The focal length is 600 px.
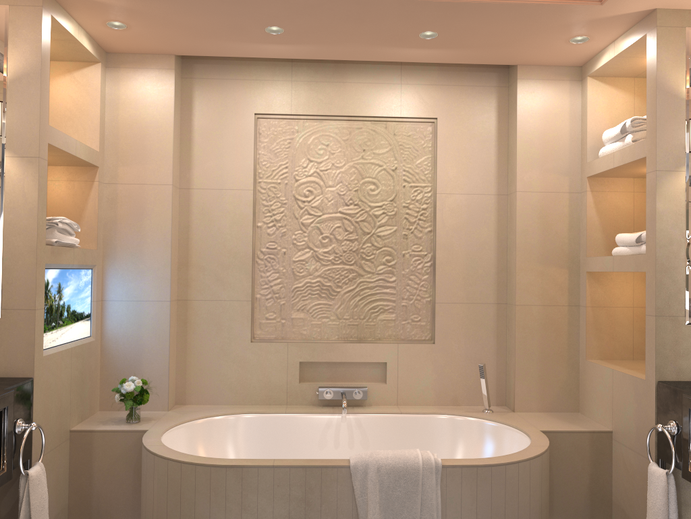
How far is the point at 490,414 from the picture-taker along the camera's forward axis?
330cm

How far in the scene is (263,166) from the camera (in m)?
3.50

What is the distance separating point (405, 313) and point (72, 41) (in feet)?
7.41

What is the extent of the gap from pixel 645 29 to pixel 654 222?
0.90 meters

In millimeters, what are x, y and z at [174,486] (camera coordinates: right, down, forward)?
(-700, 927, 2450)

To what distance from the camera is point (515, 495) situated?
8.15 feet

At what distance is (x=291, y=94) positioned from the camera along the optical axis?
348 centimetres

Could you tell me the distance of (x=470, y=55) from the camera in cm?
326

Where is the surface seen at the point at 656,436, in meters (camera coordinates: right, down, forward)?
(1.36, 0.77, 2.62)

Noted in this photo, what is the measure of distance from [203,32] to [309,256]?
4.33ft

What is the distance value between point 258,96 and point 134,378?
170 centimetres

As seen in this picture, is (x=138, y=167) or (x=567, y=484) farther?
(x=138, y=167)

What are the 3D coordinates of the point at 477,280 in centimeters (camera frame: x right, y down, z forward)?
(77, 12, 351)

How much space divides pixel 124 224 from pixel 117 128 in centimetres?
52

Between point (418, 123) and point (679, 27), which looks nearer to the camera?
point (679, 27)

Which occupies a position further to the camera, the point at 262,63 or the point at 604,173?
the point at 262,63

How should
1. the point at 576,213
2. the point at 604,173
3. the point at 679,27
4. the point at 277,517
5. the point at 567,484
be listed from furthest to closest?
the point at 576,213, the point at 604,173, the point at 567,484, the point at 679,27, the point at 277,517

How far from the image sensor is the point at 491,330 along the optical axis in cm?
351

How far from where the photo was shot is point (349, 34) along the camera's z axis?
299 cm

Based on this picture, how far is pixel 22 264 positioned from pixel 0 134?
55 centimetres

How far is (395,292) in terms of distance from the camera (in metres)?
3.52

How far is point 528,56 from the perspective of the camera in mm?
3262

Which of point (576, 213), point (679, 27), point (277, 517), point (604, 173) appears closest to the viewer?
point (277, 517)
